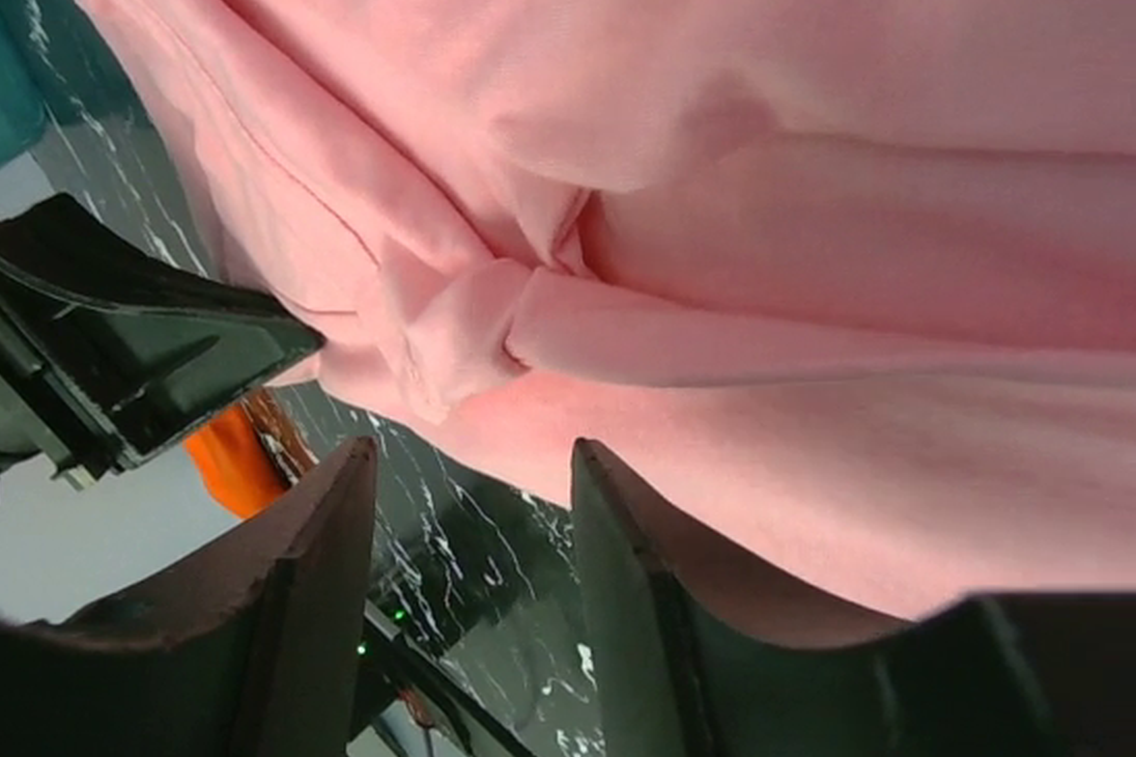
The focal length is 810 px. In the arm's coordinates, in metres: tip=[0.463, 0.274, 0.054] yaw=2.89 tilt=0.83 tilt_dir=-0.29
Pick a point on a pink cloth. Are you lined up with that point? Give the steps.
Pink cloth: at (705, 154)
Where the gripper would land if lowered straight down: (596, 355)
Offset right in the picture ≈ 0.011 m
Offset up in the picture ≈ 0.051 m
Picture right, in the arm's axes = (cos(yaw), sin(yaw)) = (cos(2.89), sin(2.89)) = (-0.969, 0.249)
Picture up, in the arm's axes = (-sin(yaw), cos(yaw)) = (-0.249, -0.969)
Move = offset right × picture right + offset up × picture up = 0.011 × (-0.969, 0.249) + 0.051 × (-0.249, -0.969) = (-0.023, -0.047) m
Target = tip + move = (0.463, 0.274) + (-0.023, -0.047) = (0.440, 0.227) m
Distance to move = √((-0.023)² + (-0.047)²) = 0.052 m
Lined up (within 0.02 m)? 0.052 ≥ 0.02, so no
